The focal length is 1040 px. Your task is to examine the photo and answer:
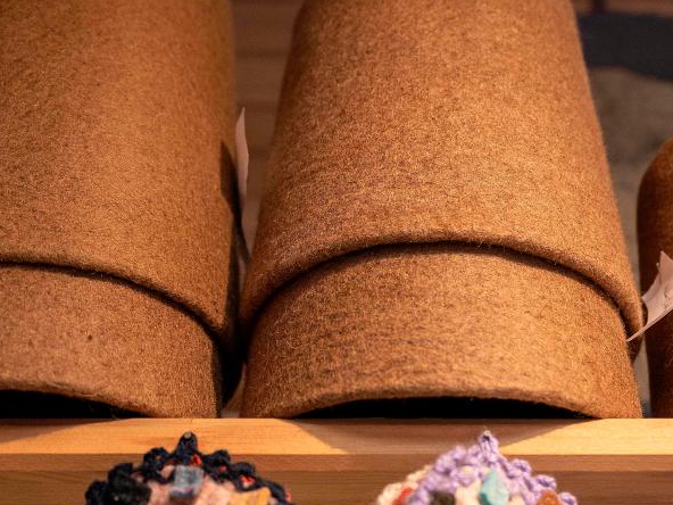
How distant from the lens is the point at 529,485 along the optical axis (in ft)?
1.80

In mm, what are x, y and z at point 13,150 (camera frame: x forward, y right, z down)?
(665, -203, -64)

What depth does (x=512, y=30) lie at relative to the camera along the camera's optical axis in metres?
0.71

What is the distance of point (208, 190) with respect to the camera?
741mm

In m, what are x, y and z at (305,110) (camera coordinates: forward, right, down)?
(0.72, -0.02, -0.10)

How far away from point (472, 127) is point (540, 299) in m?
0.12

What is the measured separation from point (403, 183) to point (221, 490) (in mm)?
209

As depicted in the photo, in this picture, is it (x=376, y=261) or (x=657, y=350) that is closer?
(x=376, y=261)

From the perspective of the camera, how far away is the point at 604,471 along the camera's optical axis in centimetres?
61

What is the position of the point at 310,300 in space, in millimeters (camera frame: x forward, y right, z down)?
(633, -15, 29)

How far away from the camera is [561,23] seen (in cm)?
78

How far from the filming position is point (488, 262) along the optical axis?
1.99ft

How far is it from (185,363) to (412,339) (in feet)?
0.54

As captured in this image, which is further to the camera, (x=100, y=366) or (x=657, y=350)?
(x=657, y=350)

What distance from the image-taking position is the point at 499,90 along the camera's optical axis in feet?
2.20

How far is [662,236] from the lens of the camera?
781 millimetres

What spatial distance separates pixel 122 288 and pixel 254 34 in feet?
2.02

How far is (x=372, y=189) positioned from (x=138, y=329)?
0.17m

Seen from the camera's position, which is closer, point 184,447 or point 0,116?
point 184,447

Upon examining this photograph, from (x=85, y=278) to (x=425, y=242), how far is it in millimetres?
206

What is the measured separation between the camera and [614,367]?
0.63 meters
